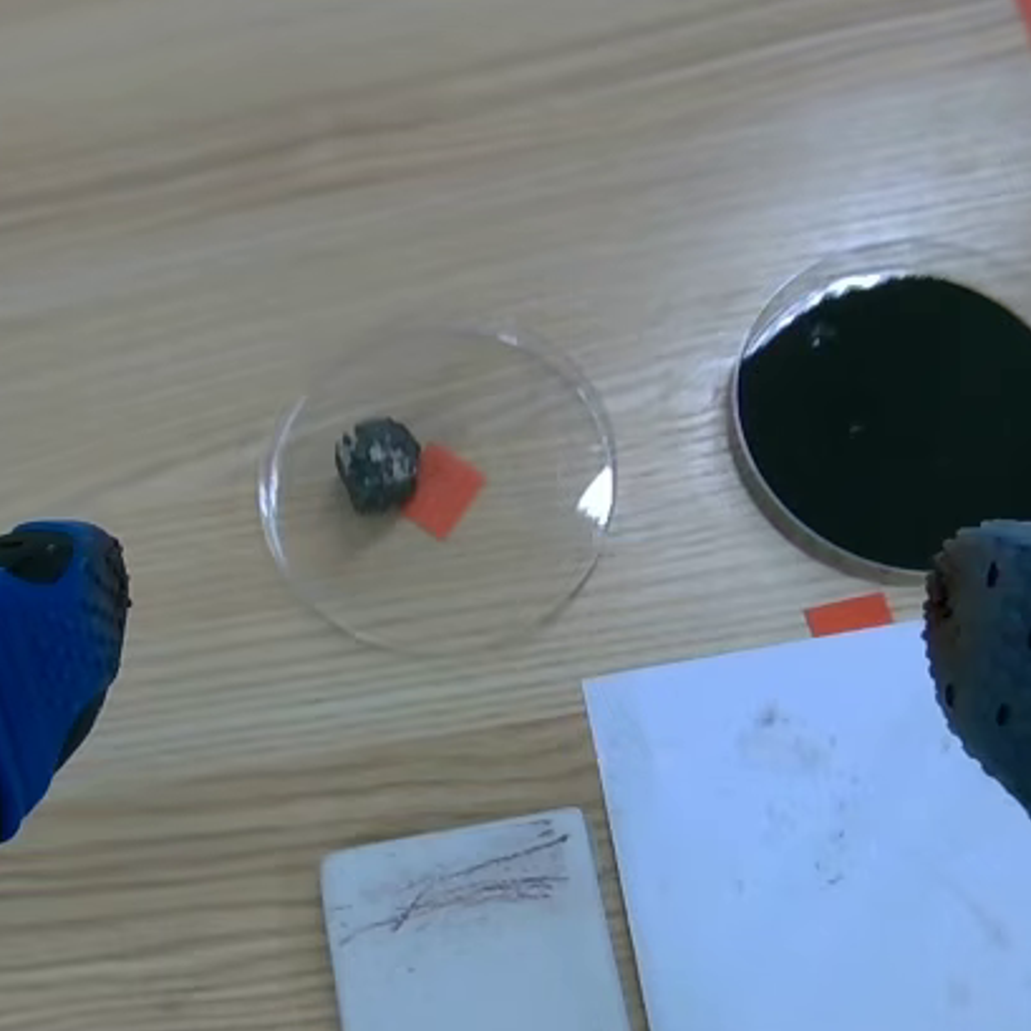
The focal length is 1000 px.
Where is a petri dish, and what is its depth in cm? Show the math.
Position in the image: (437, 490)
Edge pixels: (258, 491), (613, 491)
Size in the image = 613 - 258 = 355 px
Real size: about 9.4 cm
Depth = focal length * real size / size in the image = 1000 * 9.4 / 355 = 26.5 cm
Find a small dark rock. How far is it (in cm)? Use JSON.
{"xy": [379, 462], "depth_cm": 24.1}
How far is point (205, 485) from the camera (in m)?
0.270
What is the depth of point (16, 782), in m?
0.095
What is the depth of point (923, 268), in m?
0.263
